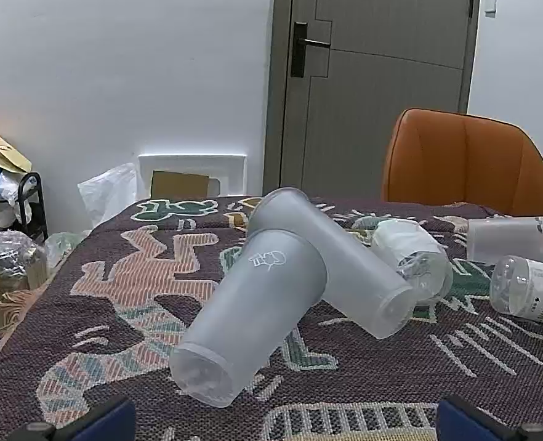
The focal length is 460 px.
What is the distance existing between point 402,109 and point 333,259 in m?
1.648

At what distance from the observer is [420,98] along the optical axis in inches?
74.00

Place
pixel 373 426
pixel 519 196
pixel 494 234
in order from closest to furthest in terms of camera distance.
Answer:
pixel 373 426
pixel 494 234
pixel 519 196

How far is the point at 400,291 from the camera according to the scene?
373 mm

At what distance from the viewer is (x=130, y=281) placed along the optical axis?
455 millimetres

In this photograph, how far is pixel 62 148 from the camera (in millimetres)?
1833

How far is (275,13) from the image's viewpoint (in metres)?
1.724

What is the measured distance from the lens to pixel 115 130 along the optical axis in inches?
72.15

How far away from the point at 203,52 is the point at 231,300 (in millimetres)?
1633

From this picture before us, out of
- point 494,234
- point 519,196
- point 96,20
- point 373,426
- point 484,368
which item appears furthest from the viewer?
point 96,20

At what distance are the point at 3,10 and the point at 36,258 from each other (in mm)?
1164

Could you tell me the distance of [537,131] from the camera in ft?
4.518

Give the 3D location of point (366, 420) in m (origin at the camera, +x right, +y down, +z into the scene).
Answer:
(0.066, 0.138, 0.291)

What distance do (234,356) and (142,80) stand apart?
1.705 meters

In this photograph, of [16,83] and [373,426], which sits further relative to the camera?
[16,83]

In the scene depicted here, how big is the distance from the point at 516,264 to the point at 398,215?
297 millimetres

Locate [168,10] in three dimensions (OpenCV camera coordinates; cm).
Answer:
(-41.2, -85.9, 168.9)

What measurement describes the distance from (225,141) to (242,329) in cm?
163.8

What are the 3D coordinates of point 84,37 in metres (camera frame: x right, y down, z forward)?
(-0.770, -0.783, 1.687)

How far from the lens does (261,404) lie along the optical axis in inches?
11.97

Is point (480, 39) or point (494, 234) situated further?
point (480, 39)

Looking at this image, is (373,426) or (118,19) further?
(118,19)

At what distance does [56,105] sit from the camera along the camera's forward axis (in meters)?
1.769
